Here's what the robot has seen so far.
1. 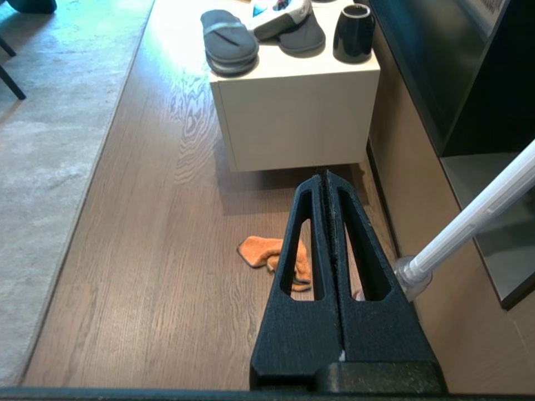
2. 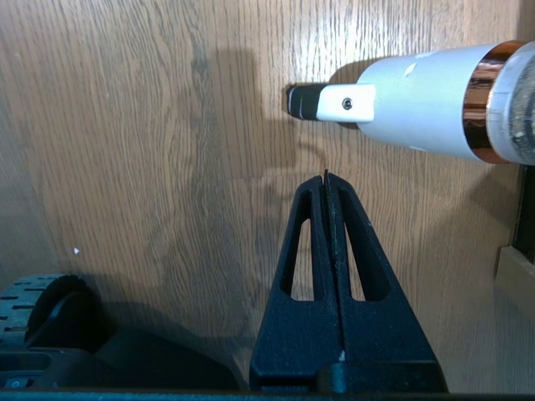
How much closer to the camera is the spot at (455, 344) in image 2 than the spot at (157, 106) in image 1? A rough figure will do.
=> 871 mm
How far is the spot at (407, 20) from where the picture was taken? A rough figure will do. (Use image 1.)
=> 731 mm
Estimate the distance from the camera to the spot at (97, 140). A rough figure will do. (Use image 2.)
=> 450 mm
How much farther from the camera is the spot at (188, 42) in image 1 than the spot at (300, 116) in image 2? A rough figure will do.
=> 1330 mm
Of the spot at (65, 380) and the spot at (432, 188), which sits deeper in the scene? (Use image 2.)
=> the spot at (432, 188)
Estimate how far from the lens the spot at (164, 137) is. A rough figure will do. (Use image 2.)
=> 443 mm
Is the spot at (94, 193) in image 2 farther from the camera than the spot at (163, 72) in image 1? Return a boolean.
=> false
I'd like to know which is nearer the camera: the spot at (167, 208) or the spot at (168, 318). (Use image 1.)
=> the spot at (168, 318)
